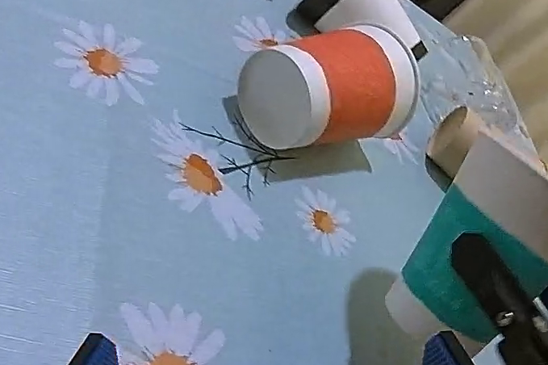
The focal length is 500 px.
Is the teal-banded cup at pixel <502, 195> closer to the image's left edge than to its right edge?
=> no
Which direction, right or left, would a camera pan that heads toward the teal-banded cup at pixel <502, 195>?
=> right
